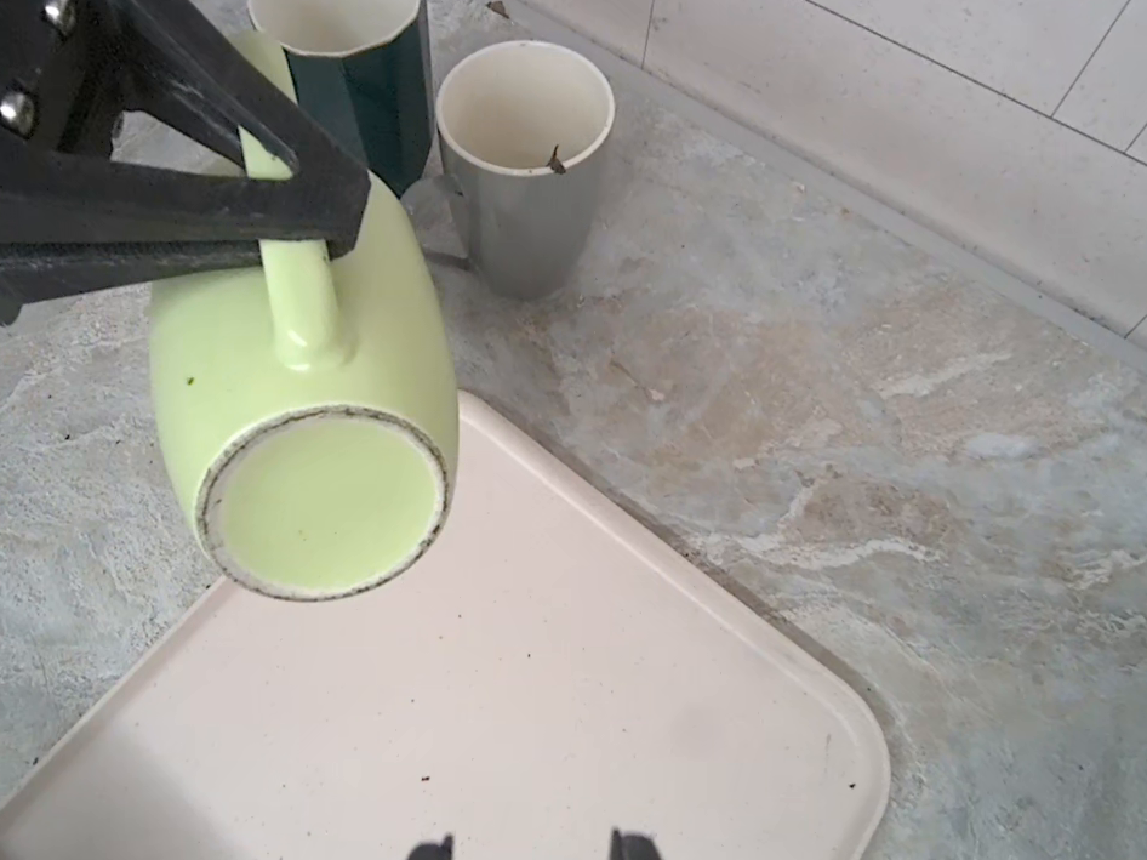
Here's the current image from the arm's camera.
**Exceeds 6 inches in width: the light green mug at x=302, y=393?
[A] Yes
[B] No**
B

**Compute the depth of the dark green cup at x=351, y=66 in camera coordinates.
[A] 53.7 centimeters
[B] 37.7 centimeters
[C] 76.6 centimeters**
B

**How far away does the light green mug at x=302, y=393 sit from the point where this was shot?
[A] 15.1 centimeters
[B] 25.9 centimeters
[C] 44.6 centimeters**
A

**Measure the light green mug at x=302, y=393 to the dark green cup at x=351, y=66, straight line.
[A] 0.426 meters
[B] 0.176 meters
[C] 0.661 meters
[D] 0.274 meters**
D

